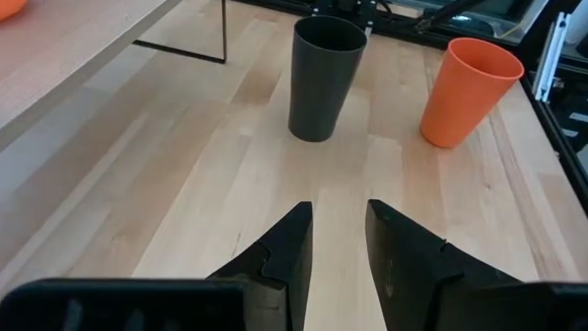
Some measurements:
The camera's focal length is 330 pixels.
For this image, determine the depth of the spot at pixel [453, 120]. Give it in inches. 16 inches
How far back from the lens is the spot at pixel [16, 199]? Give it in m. 0.31 metres
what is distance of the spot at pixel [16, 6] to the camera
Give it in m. 0.23 metres
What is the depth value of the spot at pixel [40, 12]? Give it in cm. 25 centimetres
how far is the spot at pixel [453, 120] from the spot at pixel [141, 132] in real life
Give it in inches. 15 inches
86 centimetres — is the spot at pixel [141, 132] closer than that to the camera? Yes
